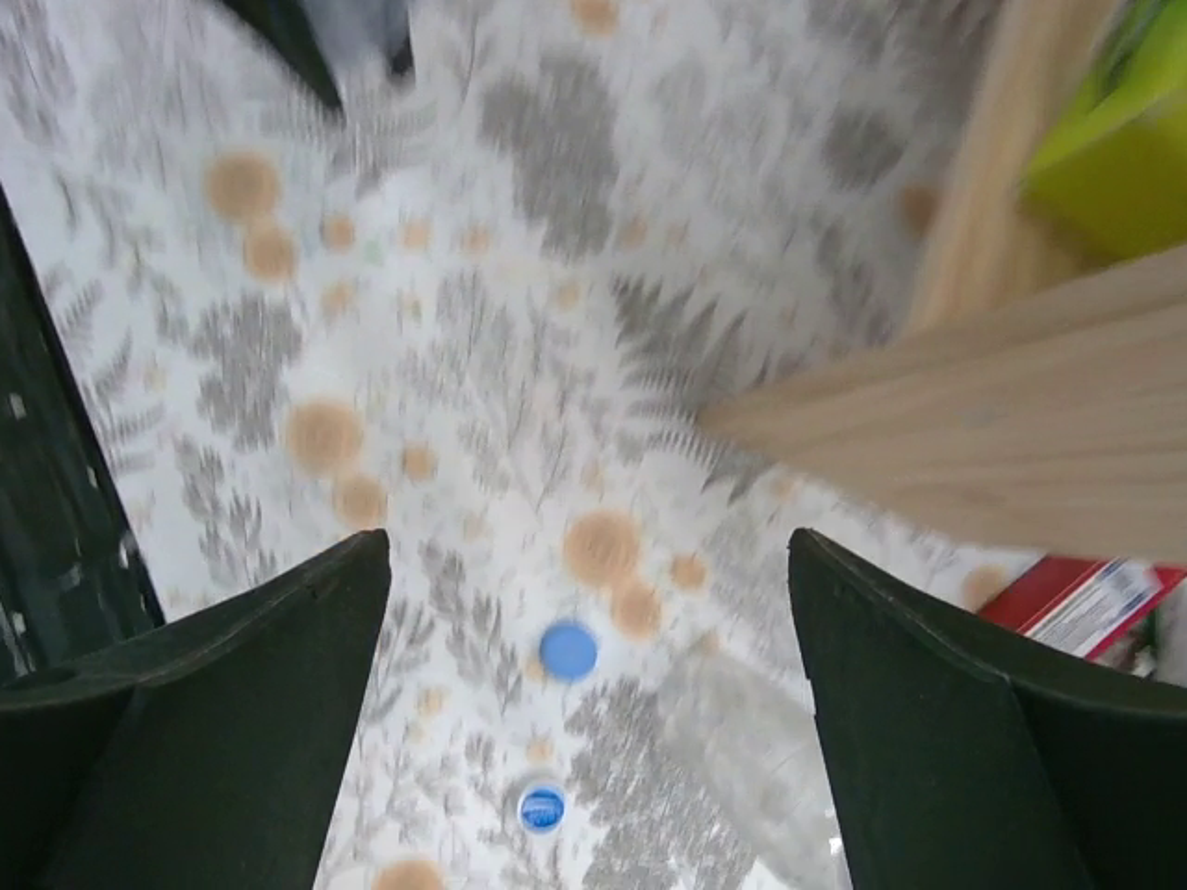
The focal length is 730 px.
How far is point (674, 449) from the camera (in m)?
0.45
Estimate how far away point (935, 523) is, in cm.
42.4
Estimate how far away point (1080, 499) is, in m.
0.28
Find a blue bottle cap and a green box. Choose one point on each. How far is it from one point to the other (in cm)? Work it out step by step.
Blue bottle cap: at (542, 805), depth ≈ 41.3 cm
Green box: at (1106, 171), depth ≈ 22.3 cm
Gap in the image plane ≈ 34.4 cm
Depth gap = 41.3 - 22.3 = 19.0 cm
Straight-line distance = √(gap in the image plane² + depth gap²) = √(34.4² + 19.0²) = 39.3 cm
